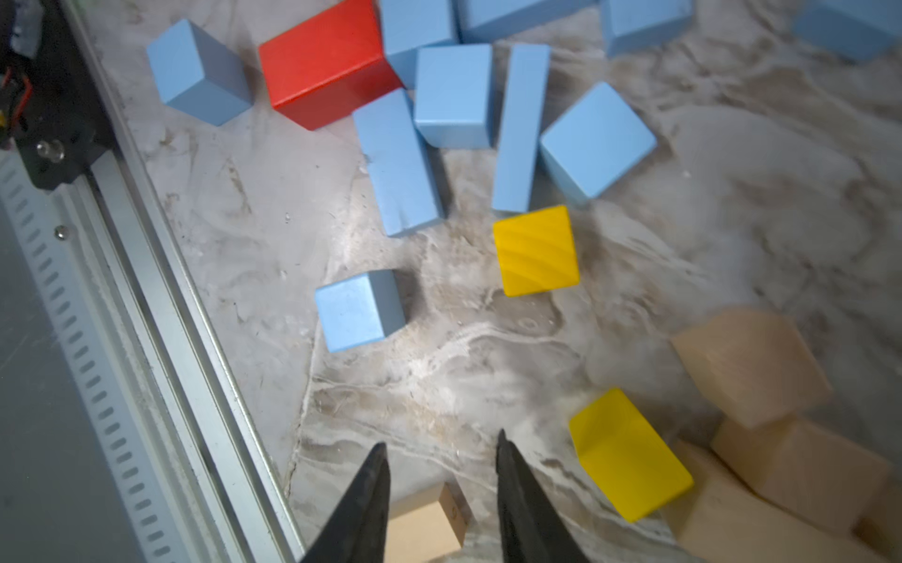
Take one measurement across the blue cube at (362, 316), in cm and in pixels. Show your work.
Physical size ≈ 2.9 cm
Edge pixels: (351, 277), (369, 342)
Apparent size = sqrt((369 - 351)^2 + (342 - 277)^2) = 67 px
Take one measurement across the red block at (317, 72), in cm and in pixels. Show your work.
Physical size ≈ 5.8 cm
Edge pixels: (270, 98), (381, 39)
Apparent size = sqrt((381 - 270)^2 + (98 - 39)^2) = 126 px
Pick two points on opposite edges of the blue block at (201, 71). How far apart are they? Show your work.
Physical size ≈ 4.1 cm
Edge pixels: (176, 108), (222, 44)
Apparent size = sqrt((222 - 176)^2 + (108 - 44)^2) = 79 px
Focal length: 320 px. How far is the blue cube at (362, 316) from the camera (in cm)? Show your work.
Distance = focal length * physical size / apparent size = 320 * 2.9 / 67 = 13.9 cm
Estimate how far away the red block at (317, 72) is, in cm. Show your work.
Distance = focal length * physical size / apparent size = 320 * 5.8 / 126 = 14.7 cm
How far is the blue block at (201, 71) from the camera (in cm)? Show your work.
Distance = focal length * physical size / apparent size = 320 * 4.1 / 79 = 16.6 cm
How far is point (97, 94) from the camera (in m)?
0.210
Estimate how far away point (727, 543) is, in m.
0.116
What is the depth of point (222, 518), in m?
0.208
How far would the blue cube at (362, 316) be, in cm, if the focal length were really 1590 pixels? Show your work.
Distance = focal length * physical size / apparent size = 1590 * 2.9 / 67 = 68.8 cm
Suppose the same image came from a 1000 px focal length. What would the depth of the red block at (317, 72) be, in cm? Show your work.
Distance = focal length * physical size / apparent size = 1000 * 5.8 / 126 = 46.0 cm
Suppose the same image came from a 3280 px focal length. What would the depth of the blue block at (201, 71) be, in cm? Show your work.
Distance = focal length * physical size / apparent size = 3280 * 4.1 / 79 = 170.2 cm
